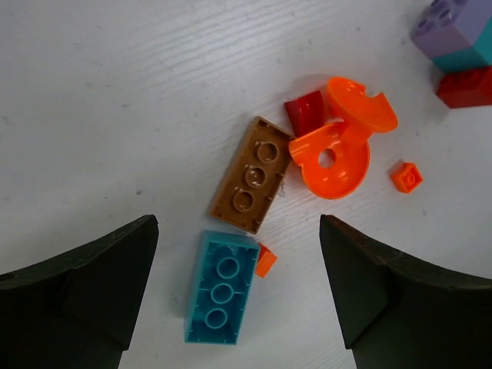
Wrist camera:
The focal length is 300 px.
### If a laser dot intended for the lilac brick located at 450,26 fell on the teal block located at 227,257, would the dot be off to the left or right of where it should be?
left

### If this photo were flipped vertically, which side of the lilac brick located at 450,26 would the teal block located at 227,257 appear on, left or right?
left

